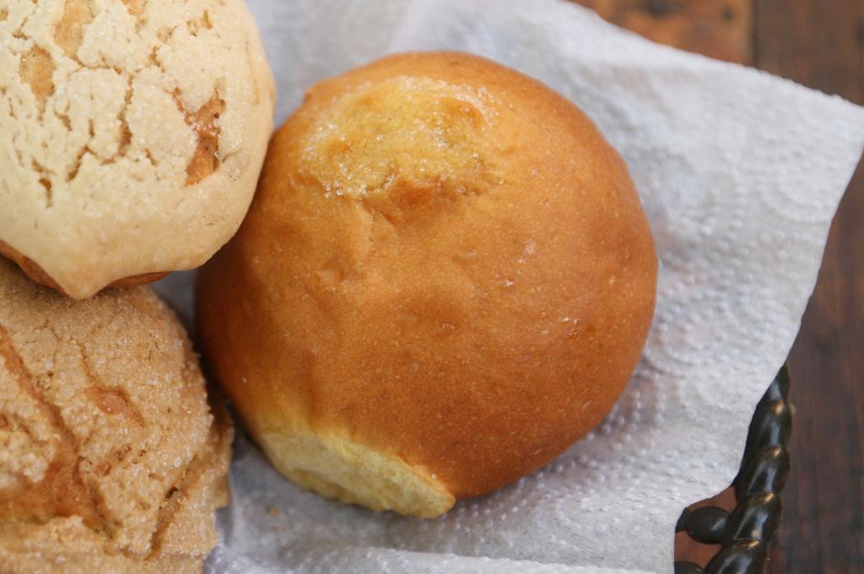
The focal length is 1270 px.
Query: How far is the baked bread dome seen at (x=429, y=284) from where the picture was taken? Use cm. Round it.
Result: 27
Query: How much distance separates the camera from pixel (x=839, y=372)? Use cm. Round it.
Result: 34
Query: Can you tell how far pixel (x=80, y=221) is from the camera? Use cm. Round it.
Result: 24
